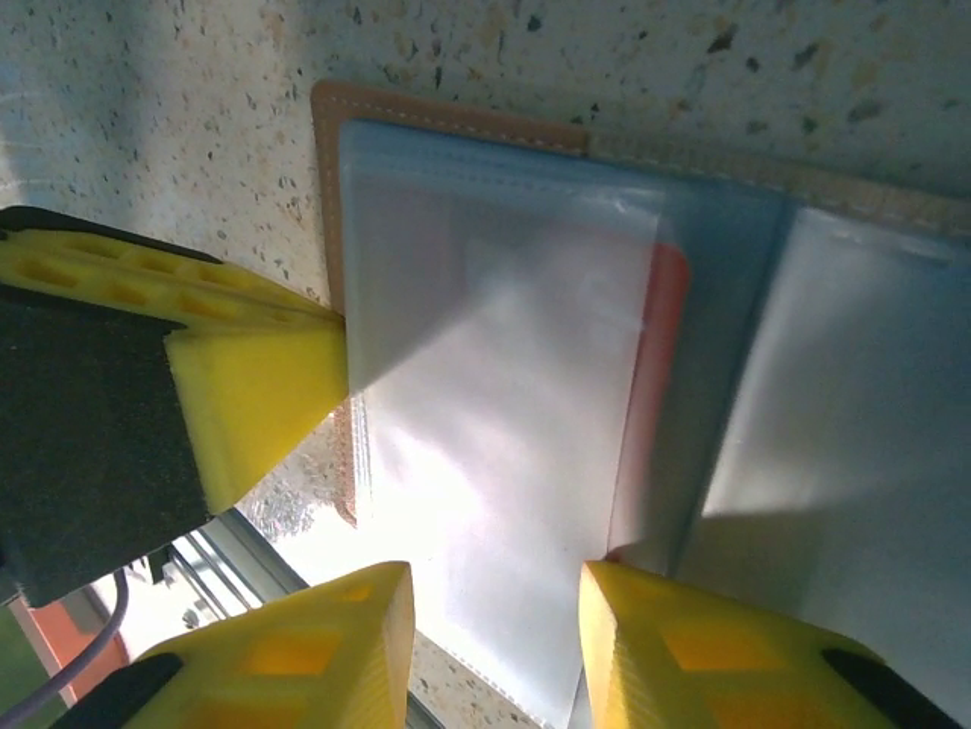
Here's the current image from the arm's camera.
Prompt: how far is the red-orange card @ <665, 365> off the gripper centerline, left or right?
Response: 2.1 centimetres right.

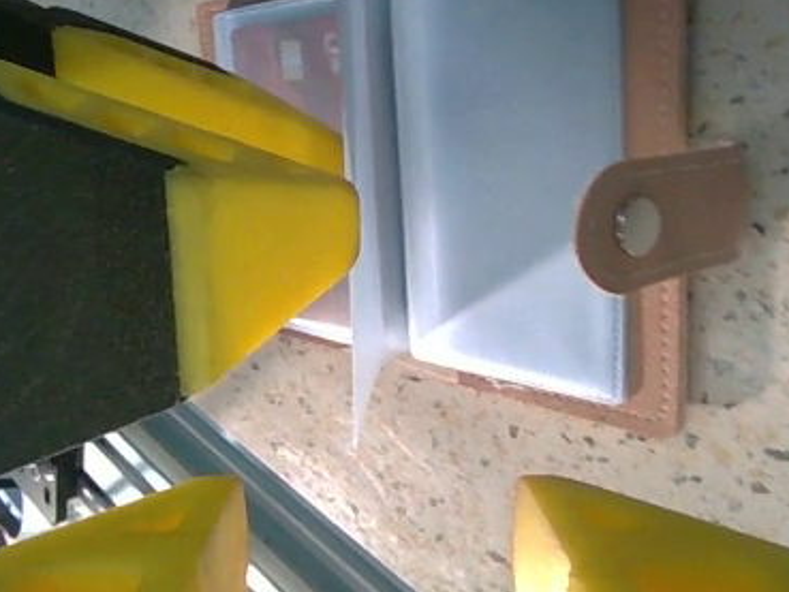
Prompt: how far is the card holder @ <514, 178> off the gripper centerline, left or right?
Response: 3.1 centimetres right.

